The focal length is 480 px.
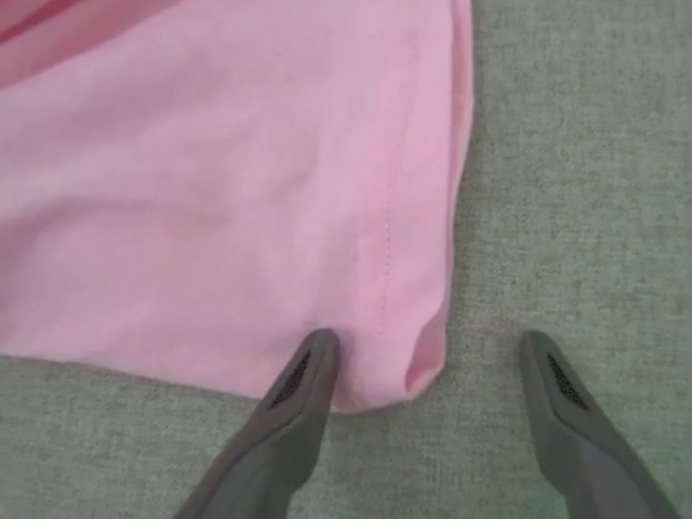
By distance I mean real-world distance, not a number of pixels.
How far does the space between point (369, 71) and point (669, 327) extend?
0.292 ft

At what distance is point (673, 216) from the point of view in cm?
9.7

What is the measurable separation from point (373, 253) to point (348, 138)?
2.8 cm

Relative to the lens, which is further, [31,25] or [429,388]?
[31,25]

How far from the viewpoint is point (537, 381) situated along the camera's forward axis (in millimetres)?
83

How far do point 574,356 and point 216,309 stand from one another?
0.253 feet

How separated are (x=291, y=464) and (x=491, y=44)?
0.11 meters

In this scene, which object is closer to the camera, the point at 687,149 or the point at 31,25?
the point at 687,149

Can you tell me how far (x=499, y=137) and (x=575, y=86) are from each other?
23 millimetres

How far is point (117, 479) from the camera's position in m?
0.11

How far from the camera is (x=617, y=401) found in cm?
9.1

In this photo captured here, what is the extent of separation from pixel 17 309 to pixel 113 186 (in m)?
0.04

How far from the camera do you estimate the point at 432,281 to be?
0.321ft

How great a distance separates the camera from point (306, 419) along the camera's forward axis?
0.08 m

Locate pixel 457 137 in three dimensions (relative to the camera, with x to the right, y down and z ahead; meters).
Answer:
(0.025, -0.028, 0.107)

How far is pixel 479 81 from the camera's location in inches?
4.55

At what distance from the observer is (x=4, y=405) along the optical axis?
0.12 meters

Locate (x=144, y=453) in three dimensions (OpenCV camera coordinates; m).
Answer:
(-0.043, 0.042, 0.110)

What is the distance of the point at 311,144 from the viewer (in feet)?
0.37

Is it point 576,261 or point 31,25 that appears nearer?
point 576,261

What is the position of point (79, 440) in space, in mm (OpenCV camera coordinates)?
(-58, 40, 114)
